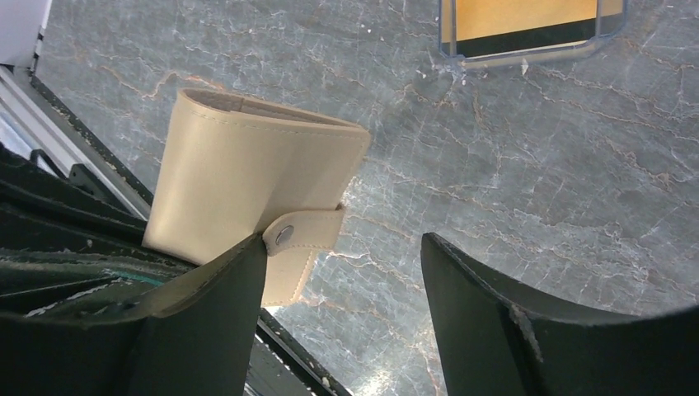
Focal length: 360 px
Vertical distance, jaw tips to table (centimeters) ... 16.5
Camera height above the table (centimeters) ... 29.7
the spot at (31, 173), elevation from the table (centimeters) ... 23.4
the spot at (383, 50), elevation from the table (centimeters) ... 0.0
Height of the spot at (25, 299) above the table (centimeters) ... 24.1
